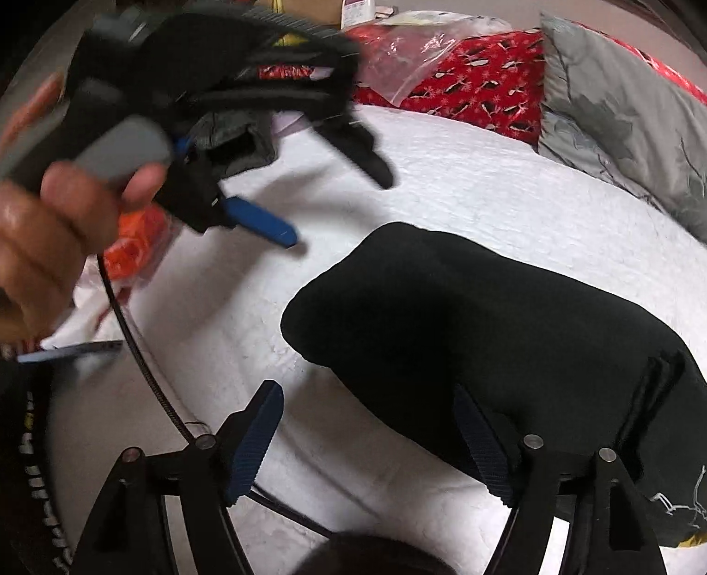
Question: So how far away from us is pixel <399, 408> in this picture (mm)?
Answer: 143 mm

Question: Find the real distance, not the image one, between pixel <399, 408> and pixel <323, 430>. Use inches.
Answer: 1.8 in

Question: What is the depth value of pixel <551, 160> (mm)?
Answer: 332 mm

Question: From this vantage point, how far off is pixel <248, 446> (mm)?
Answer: 73 mm

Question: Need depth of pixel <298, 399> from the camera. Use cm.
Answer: 16.1 cm

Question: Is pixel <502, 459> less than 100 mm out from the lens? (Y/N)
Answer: Y

